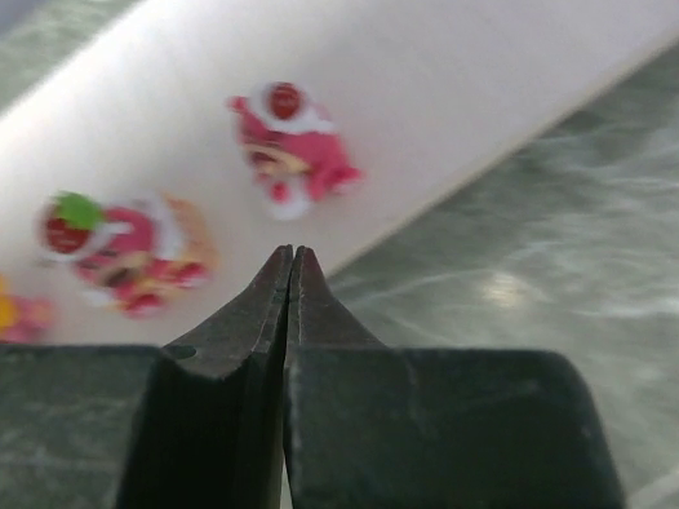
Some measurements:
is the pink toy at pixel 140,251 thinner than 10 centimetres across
yes
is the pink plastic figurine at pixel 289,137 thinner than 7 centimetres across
yes
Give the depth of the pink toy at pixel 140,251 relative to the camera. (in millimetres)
It's roughly 206 millimetres from the lens.
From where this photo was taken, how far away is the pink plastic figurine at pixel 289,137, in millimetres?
Somewhere near 189 millimetres.
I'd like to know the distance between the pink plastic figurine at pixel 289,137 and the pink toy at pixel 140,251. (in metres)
Straight line: 0.078 metres.
